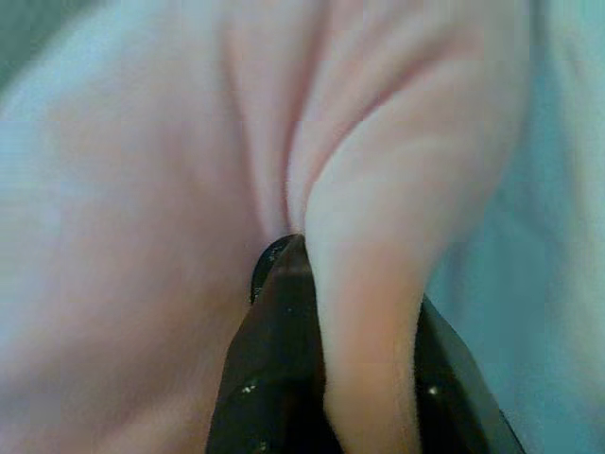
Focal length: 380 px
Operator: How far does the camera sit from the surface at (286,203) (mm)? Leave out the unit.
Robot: 96
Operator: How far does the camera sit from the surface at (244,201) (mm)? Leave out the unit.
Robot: 99
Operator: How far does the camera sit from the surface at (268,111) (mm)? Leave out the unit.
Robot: 98
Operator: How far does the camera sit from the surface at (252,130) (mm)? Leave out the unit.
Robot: 99
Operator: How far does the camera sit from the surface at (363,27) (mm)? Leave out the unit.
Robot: 92
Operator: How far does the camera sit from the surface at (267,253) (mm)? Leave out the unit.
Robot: 96
